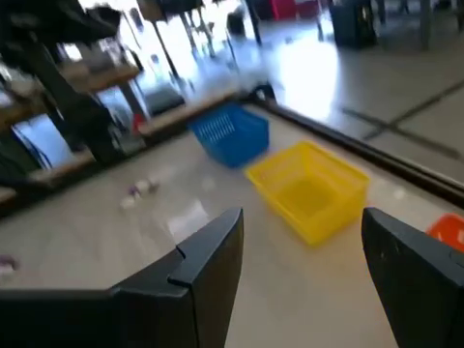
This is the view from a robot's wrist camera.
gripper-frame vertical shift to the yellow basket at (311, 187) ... 13.5 centimetres down.
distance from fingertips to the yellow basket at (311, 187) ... 37.7 centimetres.
